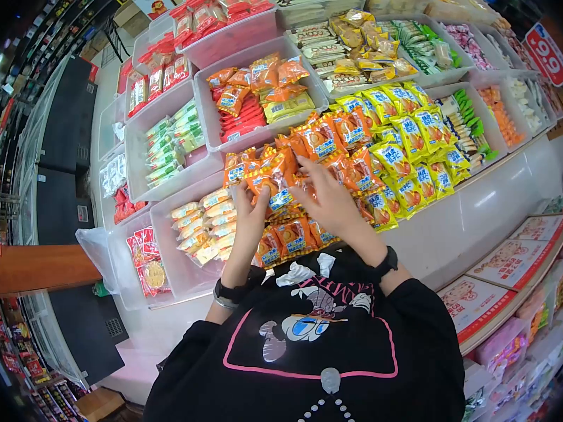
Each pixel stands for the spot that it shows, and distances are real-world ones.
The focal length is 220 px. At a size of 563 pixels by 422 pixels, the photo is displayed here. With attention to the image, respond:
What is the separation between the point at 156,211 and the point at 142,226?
167 mm

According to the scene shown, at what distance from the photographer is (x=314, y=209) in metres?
0.32

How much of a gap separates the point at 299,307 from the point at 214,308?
16.8 centimetres

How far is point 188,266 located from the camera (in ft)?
2.20

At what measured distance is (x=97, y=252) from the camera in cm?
80.8

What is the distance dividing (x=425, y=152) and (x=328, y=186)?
0.29 m

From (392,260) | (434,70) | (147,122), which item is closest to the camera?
(392,260)

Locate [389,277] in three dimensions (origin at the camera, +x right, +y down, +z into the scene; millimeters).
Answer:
(170, 105, 299)

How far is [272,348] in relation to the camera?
0.619 feet

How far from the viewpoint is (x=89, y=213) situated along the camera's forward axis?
178.4cm

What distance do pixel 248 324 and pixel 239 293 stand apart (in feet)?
0.37

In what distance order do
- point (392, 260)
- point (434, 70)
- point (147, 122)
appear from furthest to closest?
point (147, 122)
point (434, 70)
point (392, 260)

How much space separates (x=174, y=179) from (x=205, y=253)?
25.3cm

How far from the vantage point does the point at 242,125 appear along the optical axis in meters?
0.56

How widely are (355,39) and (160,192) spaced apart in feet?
2.45

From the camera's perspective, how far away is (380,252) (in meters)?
0.31

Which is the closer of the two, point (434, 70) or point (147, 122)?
point (434, 70)

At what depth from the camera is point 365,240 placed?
1.023ft

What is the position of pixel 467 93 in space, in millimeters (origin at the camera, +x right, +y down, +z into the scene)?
(681, -437, 480)

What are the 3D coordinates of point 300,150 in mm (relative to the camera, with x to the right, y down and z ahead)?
(40, -125, 432)

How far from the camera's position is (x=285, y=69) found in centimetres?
46.2

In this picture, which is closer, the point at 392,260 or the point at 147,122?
the point at 392,260
